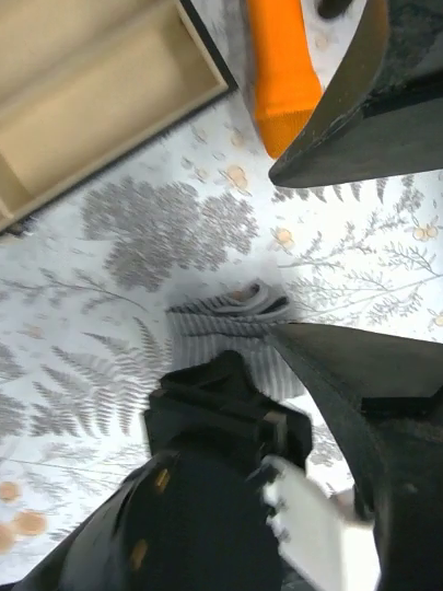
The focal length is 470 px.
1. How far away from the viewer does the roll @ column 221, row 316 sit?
The camera is separated from the roll @ column 221, row 316 by 38.2 cm.
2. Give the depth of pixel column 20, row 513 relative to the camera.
The range from the camera to pixel column 20, row 513 is 44.6 cm.
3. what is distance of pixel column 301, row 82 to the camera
Pixel column 301, row 82 appears at a camera distance of 28.2 cm.
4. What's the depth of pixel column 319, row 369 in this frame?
Measured from the camera, pixel column 319, row 369 is 10.2 cm away.
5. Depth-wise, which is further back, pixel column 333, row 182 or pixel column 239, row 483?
Between pixel column 239, row 483 and pixel column 333, row 182, the one that lies farther from the camera is pixel column 239, row 483.
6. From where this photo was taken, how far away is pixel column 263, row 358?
The distance between the lens and pixel column 263, row 358 is 39.1 cm.
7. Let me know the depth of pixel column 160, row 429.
From the viewpoint of this photo, pixel column 160, row 429 is 28.4 cm away.
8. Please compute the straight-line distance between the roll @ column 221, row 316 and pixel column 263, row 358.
The roll @ column 221, row 316 and pixel column 263, row 358 are 4.9 cm apart.
